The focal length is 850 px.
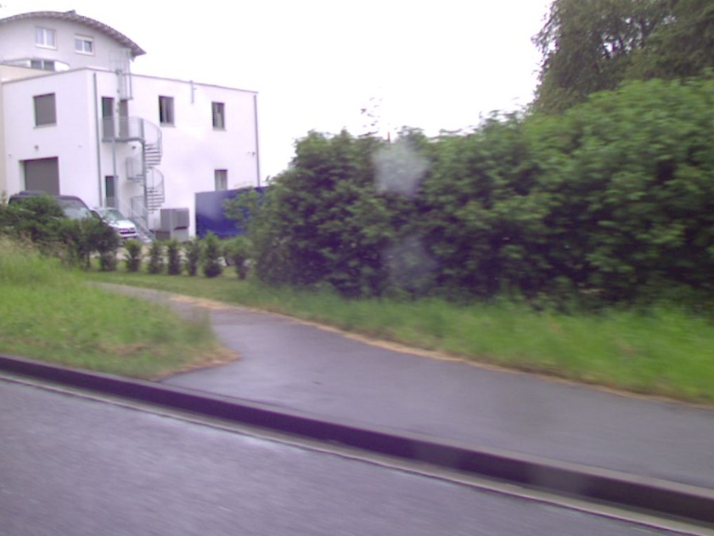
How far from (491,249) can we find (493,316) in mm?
1321

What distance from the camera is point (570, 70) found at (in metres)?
58.9

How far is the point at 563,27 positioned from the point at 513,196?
2034 inches

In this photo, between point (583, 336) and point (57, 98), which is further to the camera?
point (57, 98)

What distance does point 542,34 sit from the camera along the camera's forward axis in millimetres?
60304

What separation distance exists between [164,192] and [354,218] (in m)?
39.0

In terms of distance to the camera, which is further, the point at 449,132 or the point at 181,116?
the point at 181,116

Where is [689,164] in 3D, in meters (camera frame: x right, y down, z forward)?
(3.72, -1.15, 9.90)

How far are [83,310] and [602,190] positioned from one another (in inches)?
245

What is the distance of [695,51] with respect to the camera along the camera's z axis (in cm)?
3263

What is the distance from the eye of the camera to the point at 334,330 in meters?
9.47

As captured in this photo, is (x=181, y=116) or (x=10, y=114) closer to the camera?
(x=10, y=114)

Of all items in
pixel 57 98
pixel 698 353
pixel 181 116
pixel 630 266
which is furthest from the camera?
pixel 181 116

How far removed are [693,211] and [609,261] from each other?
43.7 inches

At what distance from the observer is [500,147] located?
33.4 feet

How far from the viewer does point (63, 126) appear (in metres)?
45.3

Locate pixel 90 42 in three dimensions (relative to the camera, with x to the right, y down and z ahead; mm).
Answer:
(-20218, -16615, 61732)

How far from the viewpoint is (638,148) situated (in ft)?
32.1

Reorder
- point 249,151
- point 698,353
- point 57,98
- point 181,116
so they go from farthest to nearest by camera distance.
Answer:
point 249,151 → point 181,116 → point 57,98 → point 698,353

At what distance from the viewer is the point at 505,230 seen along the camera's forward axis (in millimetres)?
10187

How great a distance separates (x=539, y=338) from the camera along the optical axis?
7.38m

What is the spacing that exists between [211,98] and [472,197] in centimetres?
4538

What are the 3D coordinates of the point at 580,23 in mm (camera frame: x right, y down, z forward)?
(14618, -15759, 56640)
